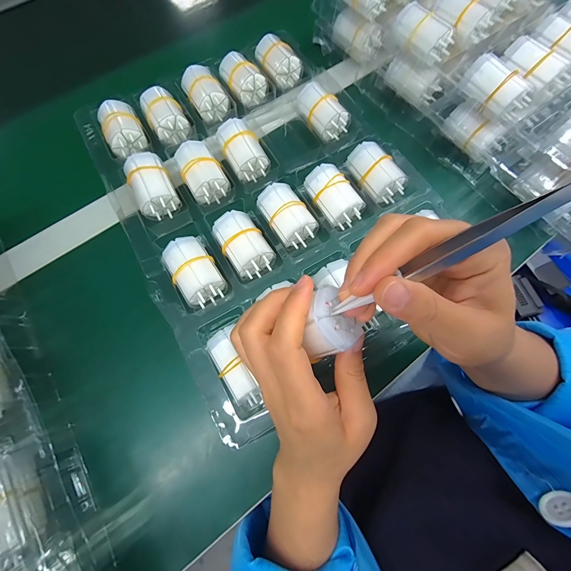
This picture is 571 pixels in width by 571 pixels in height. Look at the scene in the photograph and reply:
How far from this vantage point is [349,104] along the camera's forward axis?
0.325m

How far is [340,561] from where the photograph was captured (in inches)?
7.85

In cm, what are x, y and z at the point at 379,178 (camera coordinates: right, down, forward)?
(9.3, -10.6, 28.8)

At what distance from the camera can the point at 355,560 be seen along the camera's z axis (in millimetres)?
197

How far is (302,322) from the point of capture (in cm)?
15.8

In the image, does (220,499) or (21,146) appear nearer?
(220,499)

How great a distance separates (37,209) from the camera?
1.165 m

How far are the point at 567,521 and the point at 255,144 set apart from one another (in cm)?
35.0

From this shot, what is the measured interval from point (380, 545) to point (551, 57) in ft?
1.447

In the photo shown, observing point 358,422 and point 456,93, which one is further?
point 456,93

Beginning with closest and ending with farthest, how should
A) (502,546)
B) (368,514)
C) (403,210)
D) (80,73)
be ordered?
(502,546), (368,514), (403,210), (80,73)

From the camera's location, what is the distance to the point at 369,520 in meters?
0.223

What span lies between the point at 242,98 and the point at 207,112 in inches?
1.74

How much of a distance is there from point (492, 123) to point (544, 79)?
5.4 centimetres

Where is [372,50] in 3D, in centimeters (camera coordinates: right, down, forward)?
(10.6, -28.9, 35.8)

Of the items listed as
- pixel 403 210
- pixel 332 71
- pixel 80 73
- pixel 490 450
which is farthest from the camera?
pixel 80 73

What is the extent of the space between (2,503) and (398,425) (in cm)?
33.2

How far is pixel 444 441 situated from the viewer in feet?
0.824

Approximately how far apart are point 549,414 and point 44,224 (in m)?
1.583

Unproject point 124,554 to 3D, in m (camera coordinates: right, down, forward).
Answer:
(-0.120, 0.201, 0.217)

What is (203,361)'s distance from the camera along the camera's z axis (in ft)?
0.782

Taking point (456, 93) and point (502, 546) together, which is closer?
point (502, 546)

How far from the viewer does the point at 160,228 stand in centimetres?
29.6
